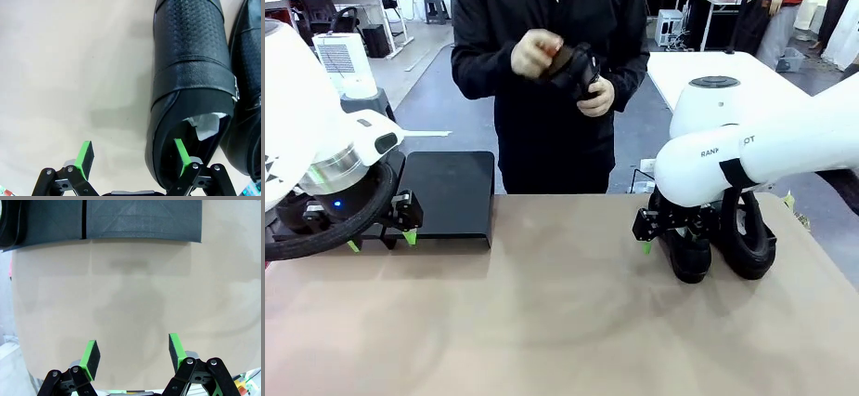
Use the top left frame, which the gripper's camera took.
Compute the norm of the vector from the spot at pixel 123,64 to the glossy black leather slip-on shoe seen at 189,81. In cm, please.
9.7
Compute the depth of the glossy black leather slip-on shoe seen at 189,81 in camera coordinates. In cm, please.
9.6
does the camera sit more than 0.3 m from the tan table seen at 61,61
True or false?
false
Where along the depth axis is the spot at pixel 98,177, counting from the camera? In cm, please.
23.9
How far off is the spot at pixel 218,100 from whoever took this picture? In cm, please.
8.9
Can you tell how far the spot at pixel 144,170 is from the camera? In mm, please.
233
